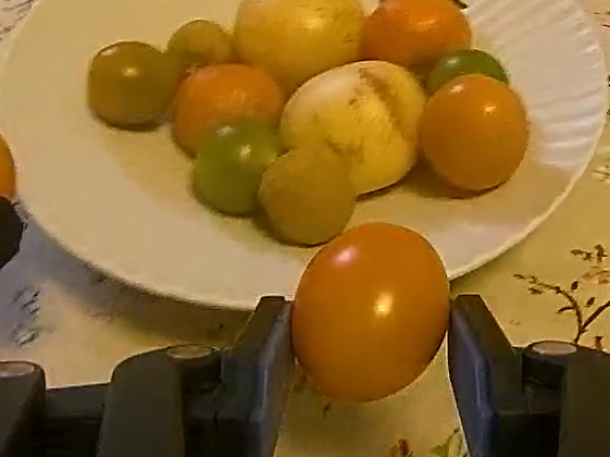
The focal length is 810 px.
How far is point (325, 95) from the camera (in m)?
0.246
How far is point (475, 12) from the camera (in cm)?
30.6
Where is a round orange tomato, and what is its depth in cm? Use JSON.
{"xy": [373, 295], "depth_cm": 13.1}
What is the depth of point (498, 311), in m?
0.239
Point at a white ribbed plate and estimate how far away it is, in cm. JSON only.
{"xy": [107, 193], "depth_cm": 24.0}
